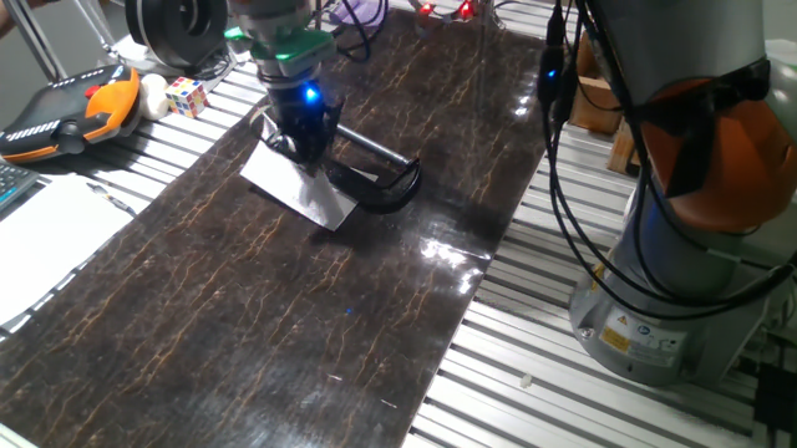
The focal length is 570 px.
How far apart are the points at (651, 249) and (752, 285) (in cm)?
11.3
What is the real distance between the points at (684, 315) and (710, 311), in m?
0.027
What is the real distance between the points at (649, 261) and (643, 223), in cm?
4.7
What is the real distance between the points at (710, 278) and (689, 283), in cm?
2.2
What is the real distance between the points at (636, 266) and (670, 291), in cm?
4.5
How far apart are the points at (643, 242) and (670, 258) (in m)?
0.035
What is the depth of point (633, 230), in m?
0.682
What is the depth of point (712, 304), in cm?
63.3
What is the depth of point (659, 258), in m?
0.651
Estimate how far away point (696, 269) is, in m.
0.634
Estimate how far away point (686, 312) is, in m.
0.644
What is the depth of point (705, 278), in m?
0.631
